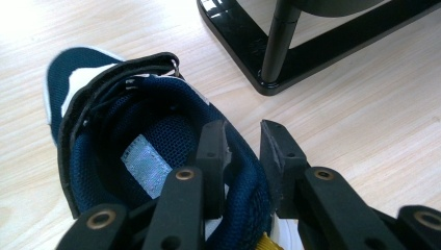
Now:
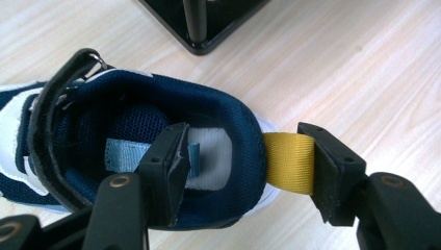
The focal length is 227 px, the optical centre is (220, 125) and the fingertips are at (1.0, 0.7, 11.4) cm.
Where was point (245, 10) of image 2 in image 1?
[318, 63]
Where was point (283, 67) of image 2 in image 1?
[349, 121]
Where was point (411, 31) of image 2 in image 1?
out of view
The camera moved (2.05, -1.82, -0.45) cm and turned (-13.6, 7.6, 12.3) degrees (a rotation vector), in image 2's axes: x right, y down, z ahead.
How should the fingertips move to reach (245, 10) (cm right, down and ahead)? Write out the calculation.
Same point in image 1: (318, 63)
Lens distortion: small
With the camera's turn undone = (318, 63) rotated by (13.6, -7.6, -12.3) degrees = (271, -14)
Disparity in x = 271 - 245 = 26 px
Pixels from centre = 271 - 220 = 51 px
Depth = (focal length · move right - pixels from centre · move ahead) / disparity = (227 · 2.05 - 51 · (-0.45)) / 26 = (465.35 - (-22.95)) / 26 = 488.3 / 26 = 18.8 cm
Right of the camera = (x - centre x) · depth / focal length = (245 - 220) · 18.8 / 227 = 2.1 cm
Down from the camera = (y - centre y) · depth / focal length = (10 - 125) · 18.8 / 227 = -9.5 cm
Offset = (right, down, depth) - fingertips = (2.1, -9.5, 18.8) - (1.0, 0.7, 11.4) = (1.1, -10.2, 7.4) cm
Between the fingers? no
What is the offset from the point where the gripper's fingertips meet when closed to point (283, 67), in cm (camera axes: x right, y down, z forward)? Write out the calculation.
Same point in image 1: (349, 121)
Lens distortion: small
With the camera's turn undone = (349, 121) rotated by (13.6, -7.6, -12.3) degrees = (307, 44)
Disparity in x = 307 - 283 = 24 px
Pixels from centre = 307 - 220 = 87 px
Depth = (focal length · move right - pixels from centre · move ahead) / disparity = (227 · 2.05 - 87 · (-0.45)) / 24 = (465.35 - (-39.15)) / 24 = 504.5 / 24 = 21.0 cm
Right of the camera = (x - centre x) · depth / focal length = (283 - 220) · 21.0 / 227 = 5.8 cm
Down from the camera = (y - centre y) · depth / focal length = (67 - 125) · 21.0 / 227 = -5.4 cm
Offset = (right, down, depth) - fingertips = (5.8, -5.4, 21.0) - (1.0, 0.7, 11.4) = (4.8, -6.1, 9.6) cm
Between the fingers? no
